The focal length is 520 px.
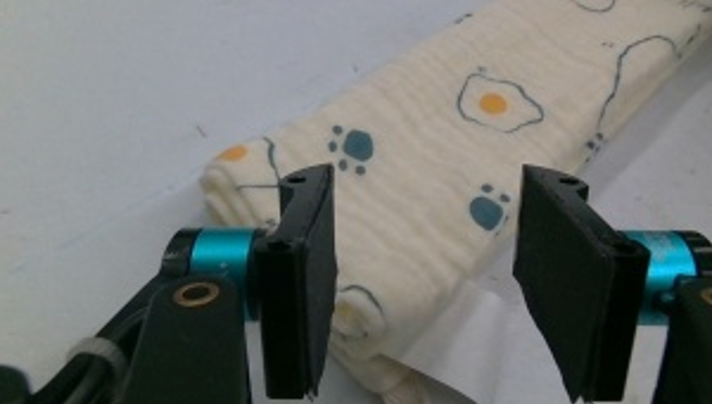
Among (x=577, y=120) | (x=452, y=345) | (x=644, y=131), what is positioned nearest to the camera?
(x=452, y=345)

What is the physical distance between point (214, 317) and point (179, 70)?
0.14 m

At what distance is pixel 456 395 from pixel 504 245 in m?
0.05

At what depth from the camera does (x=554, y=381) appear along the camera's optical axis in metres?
0.15

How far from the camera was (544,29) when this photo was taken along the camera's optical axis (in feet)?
0.67

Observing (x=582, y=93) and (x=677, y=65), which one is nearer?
(x=582, y=93)

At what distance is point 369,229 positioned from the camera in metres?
0.14

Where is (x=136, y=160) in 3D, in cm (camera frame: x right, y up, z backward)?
(-6.9, 1.3, -16.5)

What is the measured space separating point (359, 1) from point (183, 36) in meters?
0.08

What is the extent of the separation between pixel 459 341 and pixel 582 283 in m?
0.07

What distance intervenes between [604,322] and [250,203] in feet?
0.30

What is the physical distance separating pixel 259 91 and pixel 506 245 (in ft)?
0.34

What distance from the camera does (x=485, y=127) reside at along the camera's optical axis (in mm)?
168

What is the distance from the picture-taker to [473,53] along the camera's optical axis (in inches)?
7.36

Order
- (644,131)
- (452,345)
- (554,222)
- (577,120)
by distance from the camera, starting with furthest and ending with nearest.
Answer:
(644,131) > (577,120) > (452,345) > (554,222)

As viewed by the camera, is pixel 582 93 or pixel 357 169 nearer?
pixel 357 169

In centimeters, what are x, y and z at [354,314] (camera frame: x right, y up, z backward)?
(0.0, -2.7, -12.5)

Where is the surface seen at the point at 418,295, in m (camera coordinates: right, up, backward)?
(0.016, -0.024, -0.131)

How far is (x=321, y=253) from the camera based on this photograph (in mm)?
84

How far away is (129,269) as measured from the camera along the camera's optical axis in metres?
0.15

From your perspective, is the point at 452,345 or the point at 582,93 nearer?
the point at 452,345

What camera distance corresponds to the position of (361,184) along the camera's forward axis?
150 mm

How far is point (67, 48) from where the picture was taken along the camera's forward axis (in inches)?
7.23
